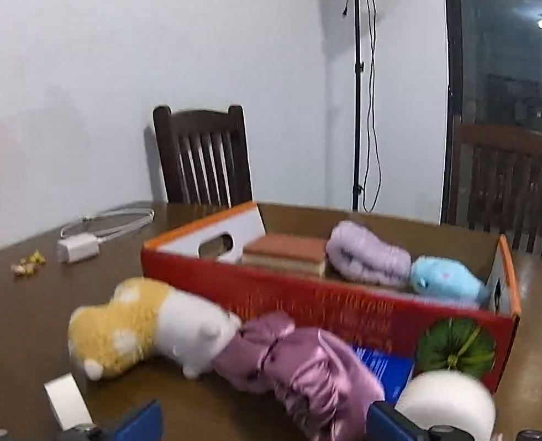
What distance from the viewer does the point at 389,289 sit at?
447 mm

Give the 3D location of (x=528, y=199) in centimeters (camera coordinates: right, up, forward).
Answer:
(86.3, 11.5, 119.8)

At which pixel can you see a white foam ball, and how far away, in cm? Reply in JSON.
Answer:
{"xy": [447, 404], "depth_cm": 17.5}

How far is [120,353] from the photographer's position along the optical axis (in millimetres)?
277

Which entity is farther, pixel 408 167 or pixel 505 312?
pixel 408 167

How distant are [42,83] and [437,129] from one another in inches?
65.54

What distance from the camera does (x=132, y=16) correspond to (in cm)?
91.1

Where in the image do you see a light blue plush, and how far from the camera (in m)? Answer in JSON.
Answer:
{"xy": [445, 279], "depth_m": 0.390}

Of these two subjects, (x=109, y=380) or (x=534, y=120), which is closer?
(x=109, y=380)

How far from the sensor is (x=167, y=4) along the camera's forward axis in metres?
1.01

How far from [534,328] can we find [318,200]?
68.59 inches

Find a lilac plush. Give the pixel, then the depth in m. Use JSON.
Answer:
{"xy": [367, 252], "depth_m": 0.457}

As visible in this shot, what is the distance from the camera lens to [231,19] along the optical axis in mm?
1273

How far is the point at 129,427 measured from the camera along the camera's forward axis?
0.315ft

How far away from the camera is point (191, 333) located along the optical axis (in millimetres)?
288

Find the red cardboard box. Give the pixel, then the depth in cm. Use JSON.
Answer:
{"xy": [320, 310], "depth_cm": 30.0}

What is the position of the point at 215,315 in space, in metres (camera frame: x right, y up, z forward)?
(-0.042, -0.070, 0.301)

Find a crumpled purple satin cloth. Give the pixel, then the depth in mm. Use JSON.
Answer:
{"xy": [304, 371], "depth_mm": 216}

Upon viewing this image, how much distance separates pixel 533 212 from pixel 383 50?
1065 millimetres

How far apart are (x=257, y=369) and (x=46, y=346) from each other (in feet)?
0.74

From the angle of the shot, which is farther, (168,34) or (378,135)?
(378,135)

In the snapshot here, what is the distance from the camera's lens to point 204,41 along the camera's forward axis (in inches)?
46.04
